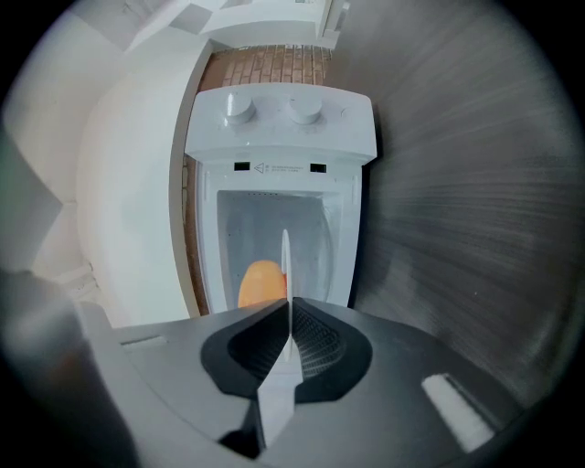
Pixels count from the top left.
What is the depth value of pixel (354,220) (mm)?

187 millimeters

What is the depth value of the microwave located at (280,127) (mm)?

130 millimeters

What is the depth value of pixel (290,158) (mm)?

162 millimeters

